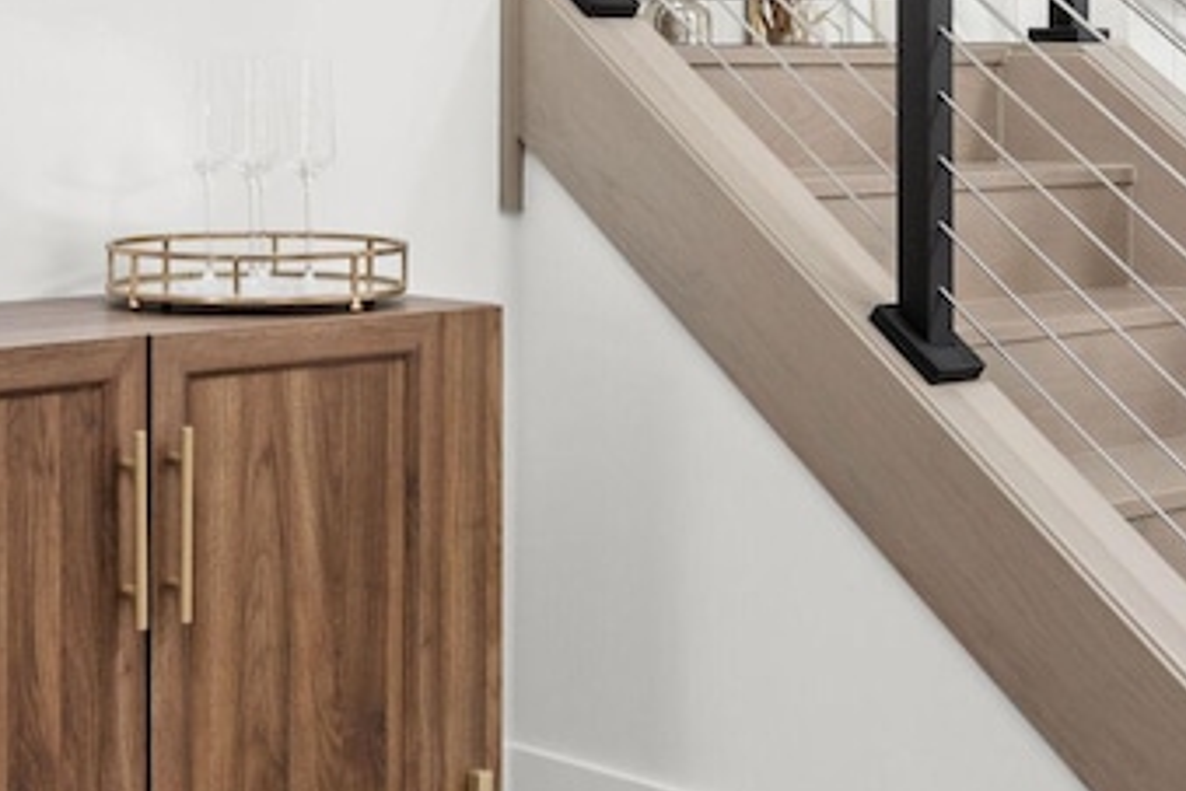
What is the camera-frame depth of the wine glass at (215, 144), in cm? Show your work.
Edge pixels: (212, 58), (212, 229)
Physical size parallel to the image plane ~ 20.4 cm
Apparent size = 229 - 58 = 171 px
Focal length ~ 2520 px
Depth = focal length * physical size / apparent size = 2520 * 20.4 / 171 = 300.6 cm
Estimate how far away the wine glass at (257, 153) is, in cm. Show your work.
Edge pixels: (261, 58), (260, 229)
Physical size parallel to the image plane ~ 20.3 cm
Apparent size = sqrt((261 - 260)**2 + (229 - 58)**2) = 171 px
Depth = focal length * physical size / apparent size = 2520 * 20.3 / 171 = 299.2 cm
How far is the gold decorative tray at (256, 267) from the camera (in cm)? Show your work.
Edge pixels: (106, 270), (407, 270)
Physical size parallel to the image plane ~ 34.5 cm
Apparent size = 407 - 106 = 301 px
Depth = focal length * physical size / apparent size = 2520 * 34.5 / 301 = 288.8 cm
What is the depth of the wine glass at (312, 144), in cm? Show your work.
Edge pixels: (311, 60), (311, 229)
Physical size parallel to the image plane ~ 20.1 cm
Apparent size = 229 - 60 = 169 px
Depth = focal length * physical size / apparent size = 2520 * 20.1 / 169 = 299.7 cm
